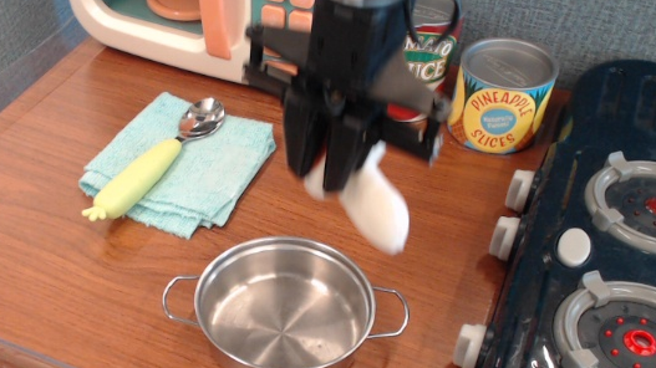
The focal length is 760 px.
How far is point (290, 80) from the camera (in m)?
0.354
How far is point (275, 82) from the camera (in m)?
0.362
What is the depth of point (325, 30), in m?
0.319
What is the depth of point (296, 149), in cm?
37.0
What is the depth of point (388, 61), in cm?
34.4
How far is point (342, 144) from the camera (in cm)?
35.0
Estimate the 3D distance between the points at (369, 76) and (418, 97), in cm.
2.3
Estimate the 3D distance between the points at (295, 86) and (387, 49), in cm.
4.5
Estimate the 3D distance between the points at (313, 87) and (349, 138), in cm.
3.2
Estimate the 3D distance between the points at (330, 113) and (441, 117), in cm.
5.5
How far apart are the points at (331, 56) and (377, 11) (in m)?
0.031
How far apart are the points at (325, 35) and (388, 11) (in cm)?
2.8
